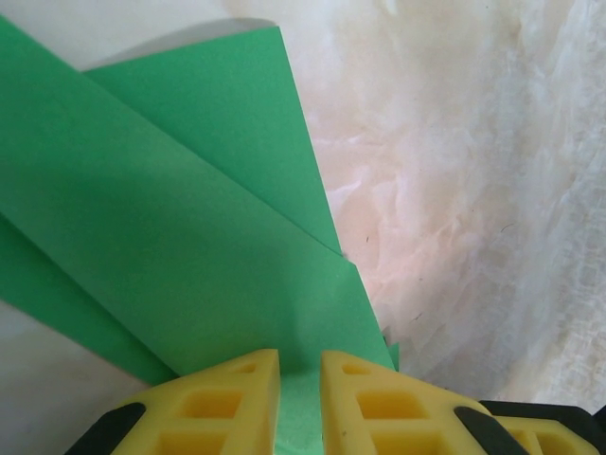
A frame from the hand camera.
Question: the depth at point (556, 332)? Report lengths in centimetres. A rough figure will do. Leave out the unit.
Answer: 25

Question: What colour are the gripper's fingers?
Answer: Yellow with black parts

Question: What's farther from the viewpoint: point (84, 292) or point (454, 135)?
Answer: point (454, 135)

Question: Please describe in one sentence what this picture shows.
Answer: The picture shows overlapping flat green pieces that resemble paper or card, lying on a pale, mottled surface, with the yellow fingers of a gripper at the lower edge.

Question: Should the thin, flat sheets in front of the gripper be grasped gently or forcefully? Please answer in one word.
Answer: Gently

